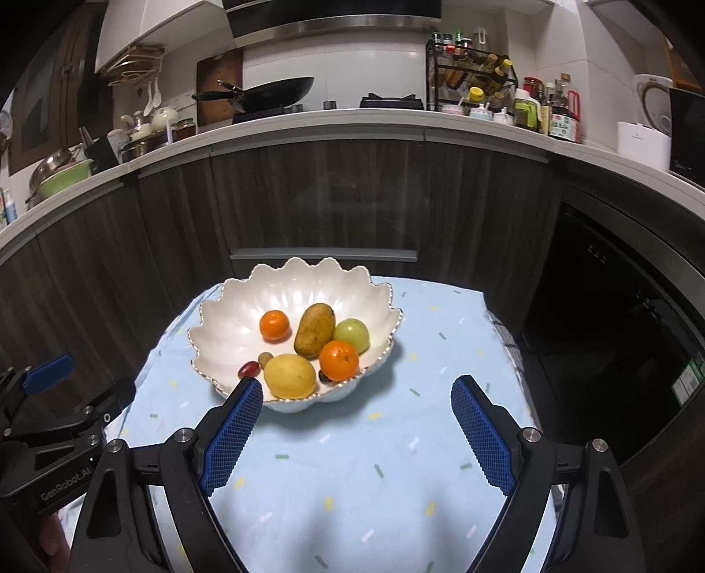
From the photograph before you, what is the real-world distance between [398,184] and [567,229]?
0.471 metres

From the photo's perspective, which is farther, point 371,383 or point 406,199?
point 406,199

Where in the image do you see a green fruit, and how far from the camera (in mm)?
(351,334), 342 mm

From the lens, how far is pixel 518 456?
0.060 metres

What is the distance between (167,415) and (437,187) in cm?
73.1

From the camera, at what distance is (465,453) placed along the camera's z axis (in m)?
0.240

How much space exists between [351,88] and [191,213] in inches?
33.15

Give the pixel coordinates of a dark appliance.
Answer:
(617, 353)

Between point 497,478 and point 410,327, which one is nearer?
point 497,478

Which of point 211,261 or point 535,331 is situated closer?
point 535,331

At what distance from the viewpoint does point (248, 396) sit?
0.312 feet

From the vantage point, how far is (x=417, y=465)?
0.778ft

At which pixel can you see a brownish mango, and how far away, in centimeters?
(314, 329), 34.7 centimeters

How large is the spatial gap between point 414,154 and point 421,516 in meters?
0.695

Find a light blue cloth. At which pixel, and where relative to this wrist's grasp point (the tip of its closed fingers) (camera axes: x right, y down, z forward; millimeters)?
[353,463], offset (-5, 127, 115)

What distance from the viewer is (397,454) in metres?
0.250

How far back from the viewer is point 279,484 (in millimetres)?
222

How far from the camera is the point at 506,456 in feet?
0.201

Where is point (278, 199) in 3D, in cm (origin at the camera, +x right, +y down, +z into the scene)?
(-21.7, -28.9, 68.7)

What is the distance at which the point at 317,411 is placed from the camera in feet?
0.978

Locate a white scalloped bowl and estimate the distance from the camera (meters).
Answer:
(229, 318), 0.388 meters

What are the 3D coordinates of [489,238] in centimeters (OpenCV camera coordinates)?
(37.6, -18.7, 69.0)

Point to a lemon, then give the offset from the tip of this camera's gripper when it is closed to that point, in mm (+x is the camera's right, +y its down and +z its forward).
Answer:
(290, 376), offset (-73, 40, 146)
